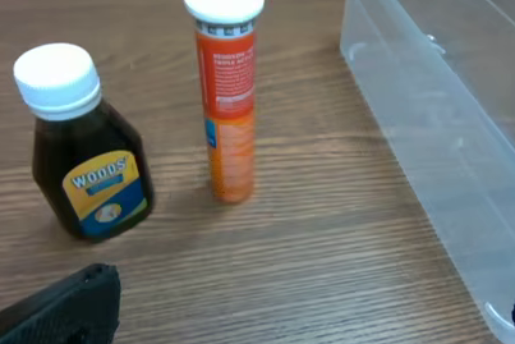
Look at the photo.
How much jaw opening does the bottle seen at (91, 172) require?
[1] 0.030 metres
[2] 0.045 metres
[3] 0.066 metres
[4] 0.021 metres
2
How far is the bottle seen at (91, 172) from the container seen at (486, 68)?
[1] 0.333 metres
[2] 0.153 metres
1
